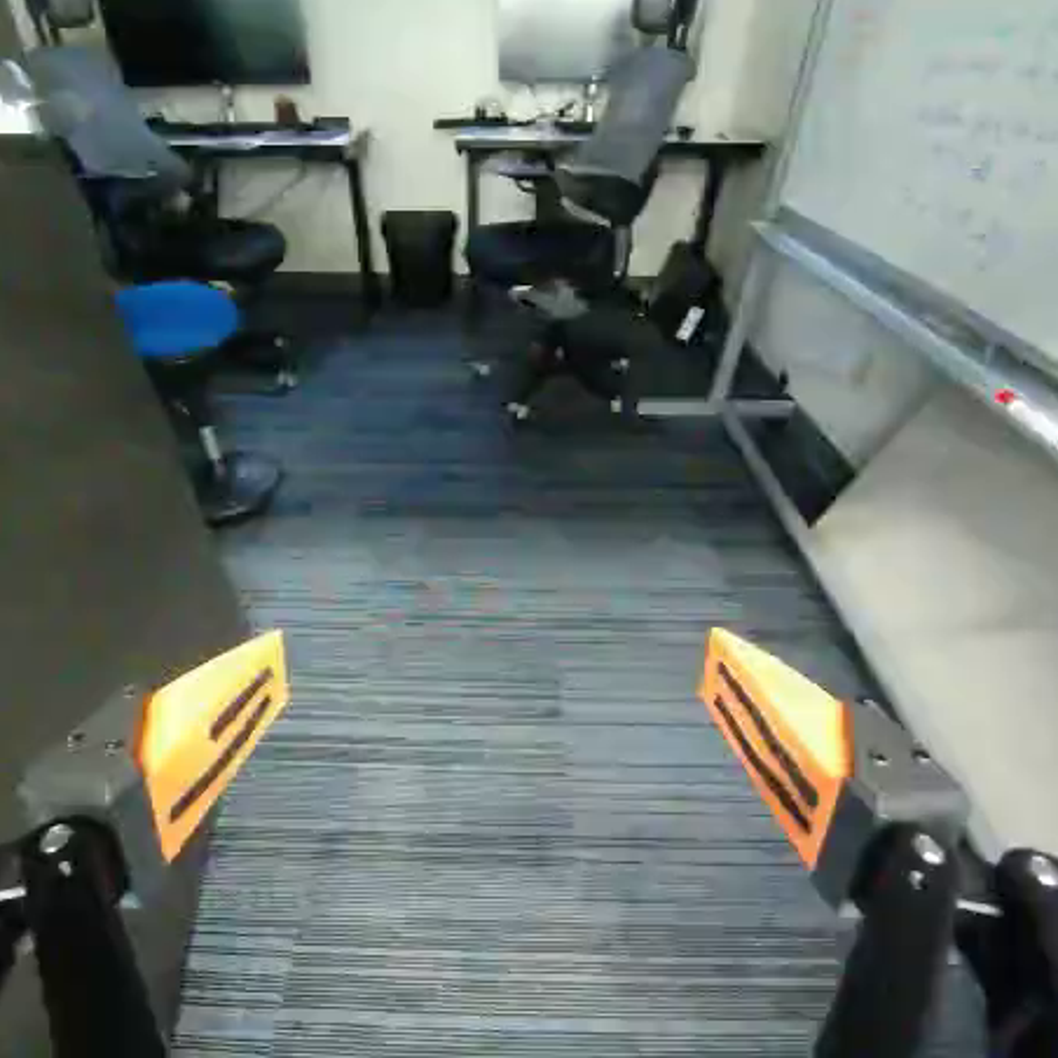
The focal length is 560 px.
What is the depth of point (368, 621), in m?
1.336
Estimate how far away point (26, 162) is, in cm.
59.7
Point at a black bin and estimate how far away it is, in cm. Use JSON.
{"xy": [422, 237], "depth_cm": 270.8}
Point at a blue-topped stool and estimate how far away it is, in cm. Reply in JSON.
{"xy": [176, 321], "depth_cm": 126.9}
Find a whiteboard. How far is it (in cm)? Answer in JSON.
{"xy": [1005, 132], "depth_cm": 83.0}
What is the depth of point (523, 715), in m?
1.156
